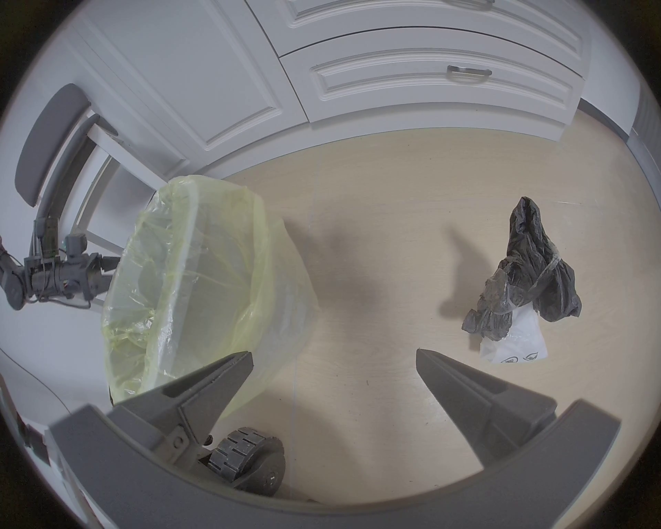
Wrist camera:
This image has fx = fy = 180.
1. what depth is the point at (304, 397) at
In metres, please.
0.253
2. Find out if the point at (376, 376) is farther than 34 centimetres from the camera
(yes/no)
no
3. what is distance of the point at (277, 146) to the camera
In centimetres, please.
47.1
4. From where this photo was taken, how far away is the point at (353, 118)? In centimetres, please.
37.9
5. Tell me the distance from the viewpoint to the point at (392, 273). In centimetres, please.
28.5
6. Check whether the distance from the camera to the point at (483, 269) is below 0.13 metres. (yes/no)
no
